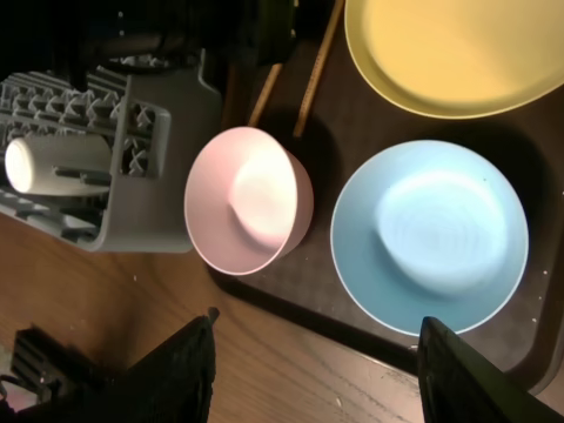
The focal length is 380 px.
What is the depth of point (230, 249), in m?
0.338
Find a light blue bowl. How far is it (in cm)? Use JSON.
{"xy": [430, 233], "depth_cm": 27.1}
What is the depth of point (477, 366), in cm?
7.0
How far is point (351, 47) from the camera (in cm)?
29.3
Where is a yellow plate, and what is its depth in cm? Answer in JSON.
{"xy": [460, 59], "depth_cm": 26.8}
